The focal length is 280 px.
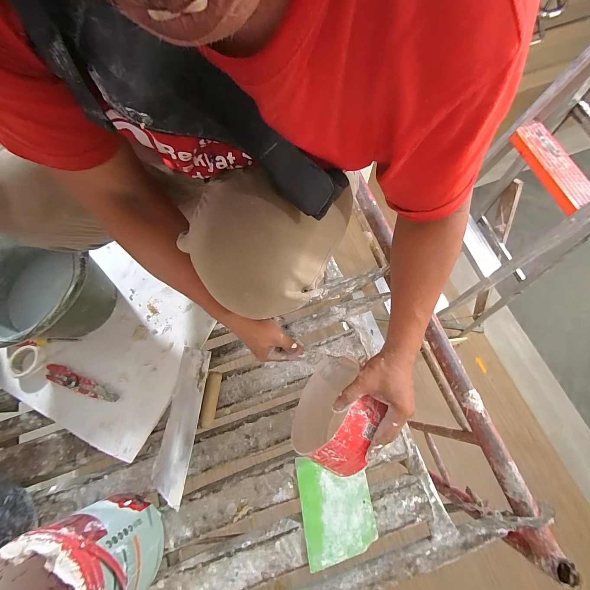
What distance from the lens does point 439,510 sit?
0.494 metres

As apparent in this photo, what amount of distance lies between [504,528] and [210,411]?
1.813 feet

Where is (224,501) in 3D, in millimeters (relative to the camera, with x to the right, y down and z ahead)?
(-131, 384, 518)

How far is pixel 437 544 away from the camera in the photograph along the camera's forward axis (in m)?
0.480

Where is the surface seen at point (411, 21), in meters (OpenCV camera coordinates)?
(0.069, -0.162, 0.166)

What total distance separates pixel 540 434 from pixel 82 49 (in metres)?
2.583

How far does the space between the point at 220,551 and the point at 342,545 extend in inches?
8.34

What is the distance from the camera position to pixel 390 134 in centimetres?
22.6

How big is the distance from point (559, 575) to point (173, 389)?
72.8 centimetres

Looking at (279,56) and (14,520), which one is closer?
(279,56)

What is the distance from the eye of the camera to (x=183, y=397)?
0.533m

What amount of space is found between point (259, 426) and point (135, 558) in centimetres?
25.6

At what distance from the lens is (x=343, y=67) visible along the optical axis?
18.5 cm

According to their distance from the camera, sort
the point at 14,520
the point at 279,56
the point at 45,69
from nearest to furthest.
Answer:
the point at 279,56 → the point at 45,69 → the point at 14,520

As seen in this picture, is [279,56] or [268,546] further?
[268,546]

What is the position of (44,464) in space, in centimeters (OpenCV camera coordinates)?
(-49.2, 33.3, 54.8)

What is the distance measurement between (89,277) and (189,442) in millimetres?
349

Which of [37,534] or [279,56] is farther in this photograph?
[37,534]

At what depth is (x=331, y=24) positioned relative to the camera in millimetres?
167

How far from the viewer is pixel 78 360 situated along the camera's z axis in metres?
0.587

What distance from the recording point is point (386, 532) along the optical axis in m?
0.491

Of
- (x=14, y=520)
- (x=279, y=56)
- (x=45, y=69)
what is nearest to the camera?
(x=279, y=56)

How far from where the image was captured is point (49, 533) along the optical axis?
36.2cm
